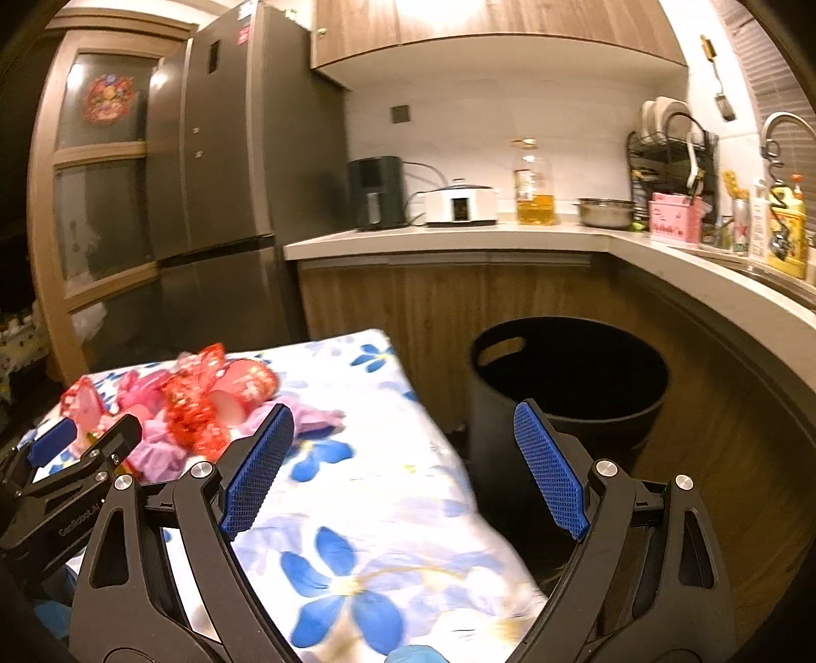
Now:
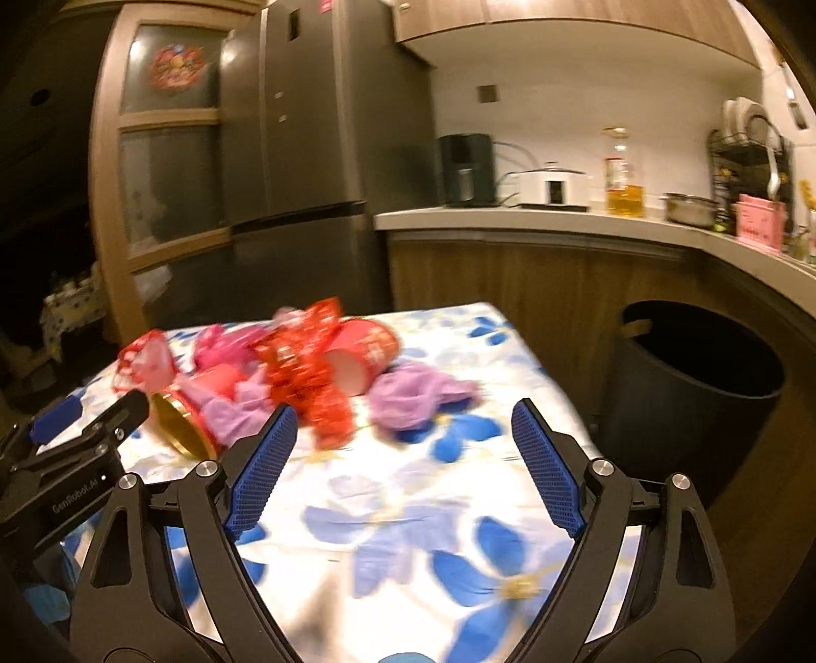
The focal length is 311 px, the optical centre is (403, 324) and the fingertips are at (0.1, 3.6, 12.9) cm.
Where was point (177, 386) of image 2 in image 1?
[102, 426]
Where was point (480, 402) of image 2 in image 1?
[341, 429]
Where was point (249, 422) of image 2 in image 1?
[153, 453]
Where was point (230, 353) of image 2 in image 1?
[143, 395]
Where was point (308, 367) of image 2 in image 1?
[195, 406]
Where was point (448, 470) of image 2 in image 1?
[299, 488]
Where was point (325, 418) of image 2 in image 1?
[207, 447]
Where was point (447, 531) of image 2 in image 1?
[292, 537]
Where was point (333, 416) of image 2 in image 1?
[213, 445]
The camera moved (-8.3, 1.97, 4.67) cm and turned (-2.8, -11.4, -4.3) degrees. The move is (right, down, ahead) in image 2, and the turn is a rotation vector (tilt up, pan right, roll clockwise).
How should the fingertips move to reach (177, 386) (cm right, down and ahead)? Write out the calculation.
In image 1: (102, 426)
Lens distortion: too large to triangulate
Estimated depth ≈ 21.1 cm
Right of the camera ≈ -19.5 cm
Down from the camera ≈ 5.3 cm
Offset = (right, down, depth) − fingertips = (-19.5, 5.3, 21.1) − (0.1, 3.6, 12.9) = (-19.6, 1.7, 8.2) cm
Between the fingers? no
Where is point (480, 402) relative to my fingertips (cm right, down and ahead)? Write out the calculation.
In image 1: (341, 429)
Lens distortion: too large to triangulate
Estimated depth ≈ 28.7 cm
Right of the camera ≈ 7.4 cm
Down from the camera ≈ 7.6 cm
Offset = (right, down, depth) − fingertips = (7.4, 7.6, 28.7) − (0.1, 3.6, 12.9) = (7.3, 4.0, 15.8) cm
Between the fingers? no
